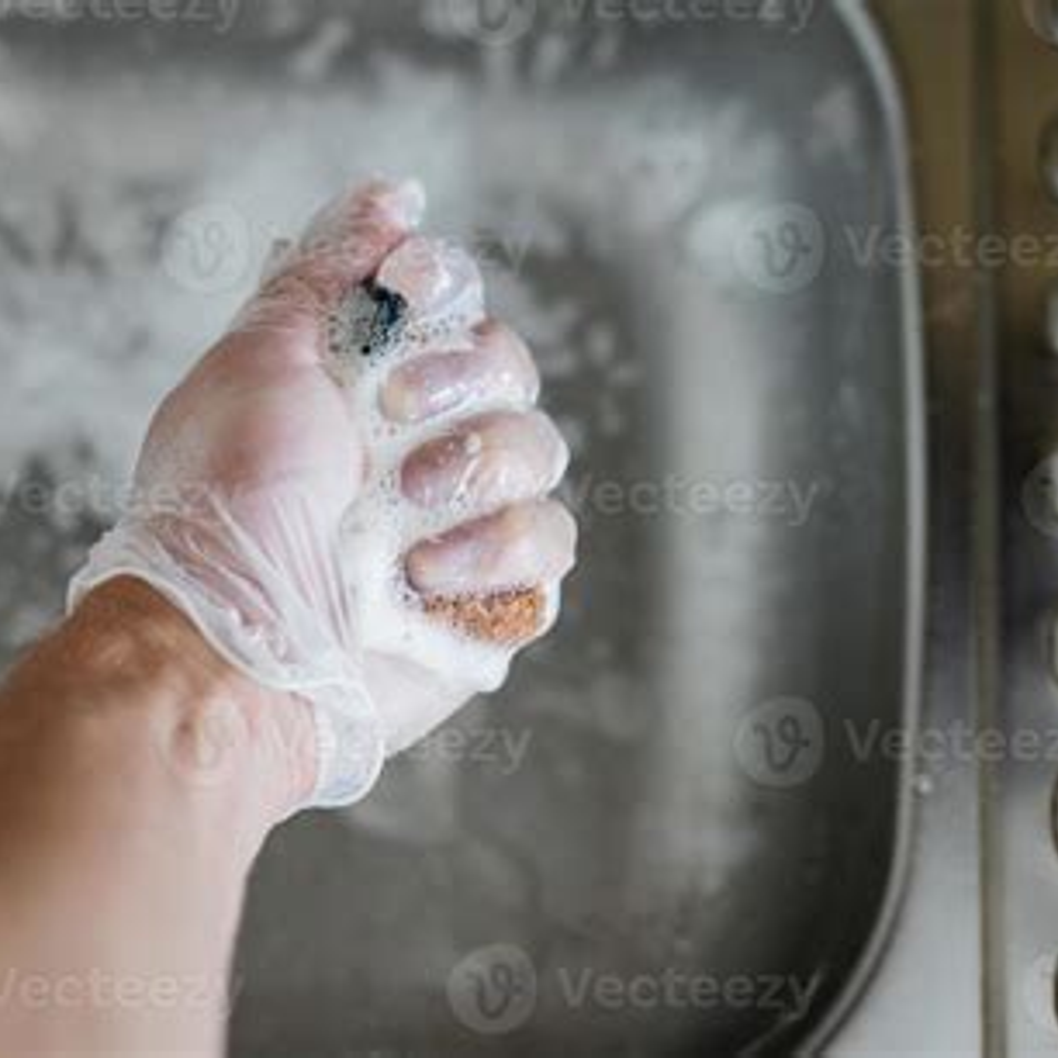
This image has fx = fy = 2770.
Query: Give your best guess for how wide the clear plastic glove at column 330, row 475 is. Answer in cm. Reply in plain English.
Result: Looks like 11.0 centimeters.
Query: Work out how far the clear plastic glove at column 330, row 475 is from the camera's viewpoint. Answer in cm. Reply in plain English.
Result: The clear plastic glove at column 330, row 475 sits about 68.5 centimeters away.
